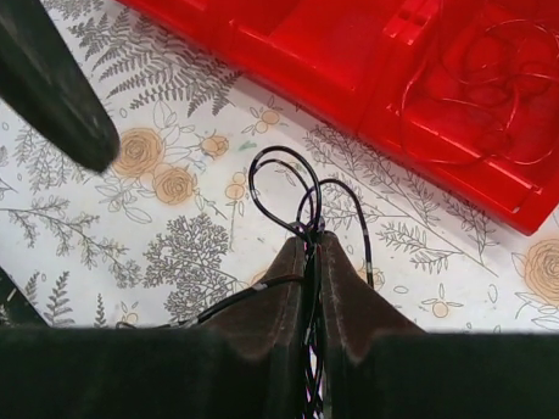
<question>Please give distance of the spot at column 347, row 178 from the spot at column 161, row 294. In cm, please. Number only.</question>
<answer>14.0</answer>
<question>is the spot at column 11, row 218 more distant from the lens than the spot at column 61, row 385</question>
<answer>Yes</answer>
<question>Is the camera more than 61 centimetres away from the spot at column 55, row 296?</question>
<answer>No</answer>
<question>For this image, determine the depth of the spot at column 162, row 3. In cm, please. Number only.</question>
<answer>33.8</answer>
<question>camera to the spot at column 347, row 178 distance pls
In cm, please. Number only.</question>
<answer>31.8</answer>
